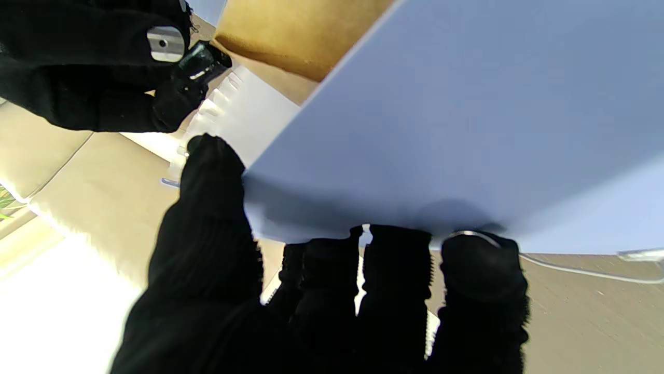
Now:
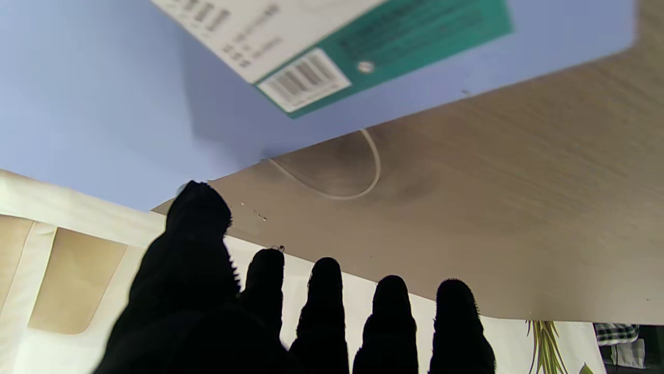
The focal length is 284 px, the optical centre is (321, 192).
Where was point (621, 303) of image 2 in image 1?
out of view
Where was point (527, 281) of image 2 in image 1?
out of view
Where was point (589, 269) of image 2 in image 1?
out of view
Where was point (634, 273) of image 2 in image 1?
out of view
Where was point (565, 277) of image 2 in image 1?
out of view
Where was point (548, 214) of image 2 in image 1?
out of view
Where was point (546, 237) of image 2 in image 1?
out of view
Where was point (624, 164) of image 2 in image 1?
out of view
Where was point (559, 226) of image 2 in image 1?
out of view
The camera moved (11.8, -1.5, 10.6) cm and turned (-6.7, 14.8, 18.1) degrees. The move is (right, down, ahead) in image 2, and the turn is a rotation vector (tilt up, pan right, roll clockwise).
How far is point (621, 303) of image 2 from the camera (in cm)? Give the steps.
Match in image 1: out of view, so can't triangulate
Estimated depth ≈ 29.7 cm
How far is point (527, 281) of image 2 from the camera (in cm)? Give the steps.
Match in image 1: out of view, so can't triangulate
Estimated depth ≈ 30.6 cm
